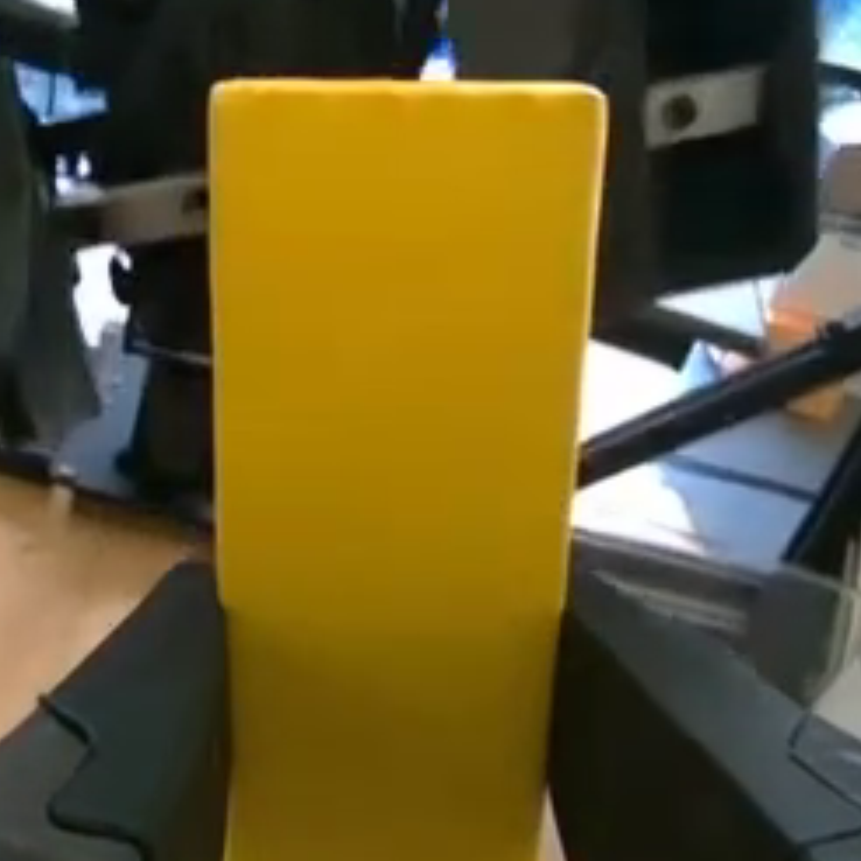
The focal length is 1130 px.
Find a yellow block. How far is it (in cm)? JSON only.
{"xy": [400, 190], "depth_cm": 8.5}
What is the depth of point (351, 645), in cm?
9.3
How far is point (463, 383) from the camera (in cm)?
8.8
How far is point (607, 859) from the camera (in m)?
0.085
